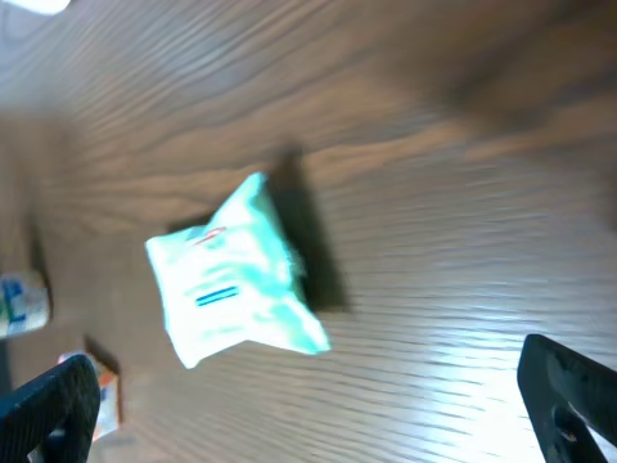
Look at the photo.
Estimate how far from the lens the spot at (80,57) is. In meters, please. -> 0.337
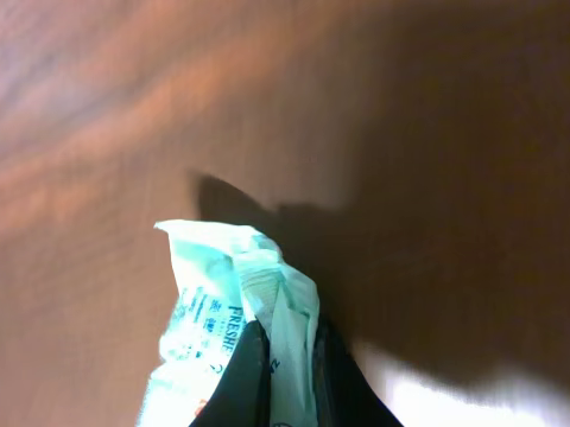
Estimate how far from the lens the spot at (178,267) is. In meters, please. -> 0.116
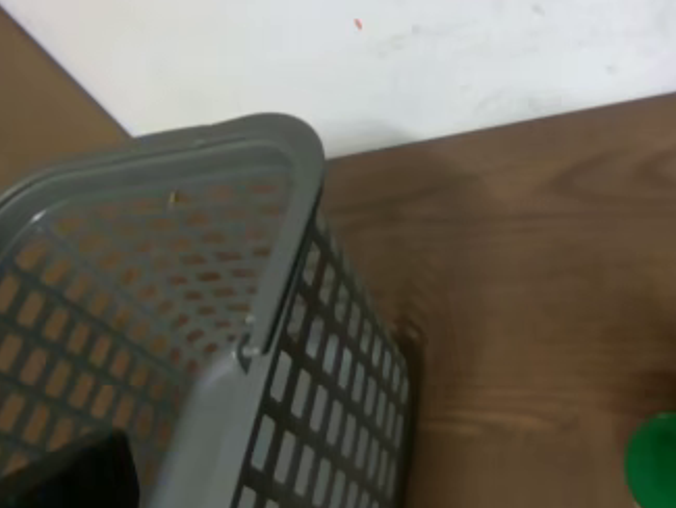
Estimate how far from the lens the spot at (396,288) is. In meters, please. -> 0.678
